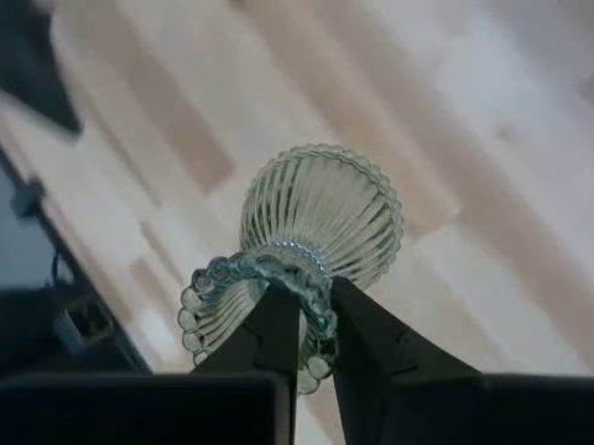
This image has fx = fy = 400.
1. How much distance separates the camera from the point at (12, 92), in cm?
around 22.7 cm
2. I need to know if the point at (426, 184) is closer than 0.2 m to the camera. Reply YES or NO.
NO
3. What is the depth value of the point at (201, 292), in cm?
around 11.7 cm
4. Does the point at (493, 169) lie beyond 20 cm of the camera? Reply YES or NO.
YES
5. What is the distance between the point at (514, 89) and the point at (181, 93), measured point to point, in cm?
around 28.6 cm
